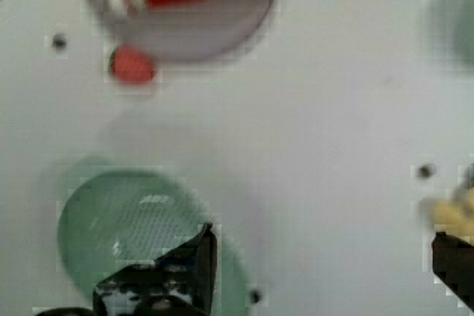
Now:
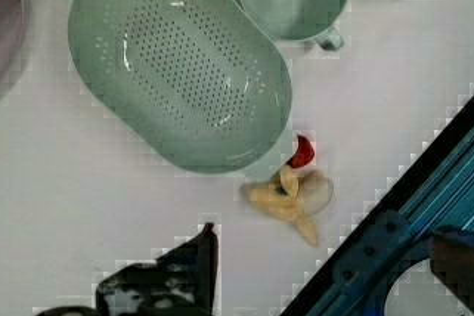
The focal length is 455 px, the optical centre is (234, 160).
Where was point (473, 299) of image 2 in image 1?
on the gripper
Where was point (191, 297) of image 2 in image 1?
on the gripper
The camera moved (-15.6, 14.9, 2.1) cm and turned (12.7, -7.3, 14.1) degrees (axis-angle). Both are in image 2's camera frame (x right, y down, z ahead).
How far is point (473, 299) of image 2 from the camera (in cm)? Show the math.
In image 1: it moves with the camera, so can't triangulate
Depth by eye ~ 14.5 cm
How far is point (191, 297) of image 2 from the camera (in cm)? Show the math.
In image 1: it moves with the camera, so can't triangulate
Depth by eye ~ 10.9 cm
